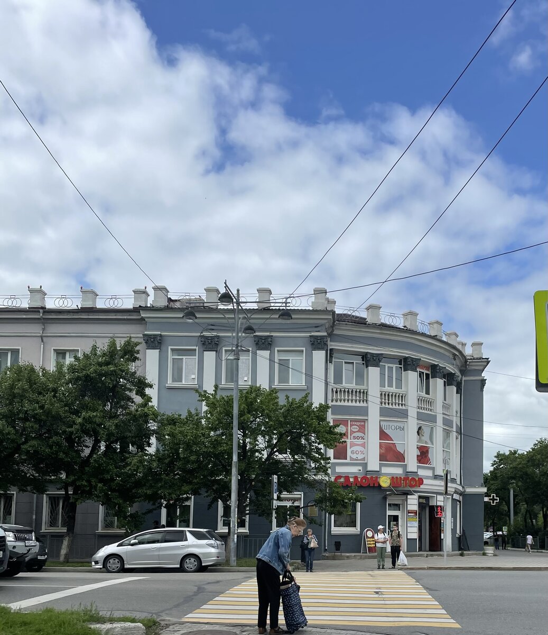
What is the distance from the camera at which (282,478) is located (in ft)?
111

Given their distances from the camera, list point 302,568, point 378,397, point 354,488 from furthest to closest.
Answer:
point 378,397
point 354,488
point 302,568

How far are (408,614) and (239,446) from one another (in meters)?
19.5

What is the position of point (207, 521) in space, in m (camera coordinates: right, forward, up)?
(-2.96, 38.78, -9.13)

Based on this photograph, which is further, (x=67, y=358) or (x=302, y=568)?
(x=67, y=358)

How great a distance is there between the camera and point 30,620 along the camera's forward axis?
11102mm

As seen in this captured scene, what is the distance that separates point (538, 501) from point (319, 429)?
150ft

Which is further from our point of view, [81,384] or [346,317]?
[346,317]

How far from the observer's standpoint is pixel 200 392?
3494cm

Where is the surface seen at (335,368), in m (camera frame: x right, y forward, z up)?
(3.01, 42.50, -2.48)

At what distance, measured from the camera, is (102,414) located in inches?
1293

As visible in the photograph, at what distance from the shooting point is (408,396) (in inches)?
1729

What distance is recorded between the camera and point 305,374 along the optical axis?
133ft

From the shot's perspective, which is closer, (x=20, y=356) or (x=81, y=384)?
(x=81, y=384)

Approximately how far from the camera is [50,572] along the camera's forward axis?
2623cm

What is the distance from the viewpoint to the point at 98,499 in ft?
107

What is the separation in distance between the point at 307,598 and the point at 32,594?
527cm

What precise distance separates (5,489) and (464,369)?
1162 inches

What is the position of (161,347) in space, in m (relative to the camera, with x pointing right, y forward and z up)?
(-5.30, 40.75, -1.43)

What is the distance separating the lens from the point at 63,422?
32.4 metres

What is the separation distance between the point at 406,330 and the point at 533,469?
3426 cm

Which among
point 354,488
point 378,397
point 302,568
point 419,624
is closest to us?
point 419,624

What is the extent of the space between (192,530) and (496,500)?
2920 cm
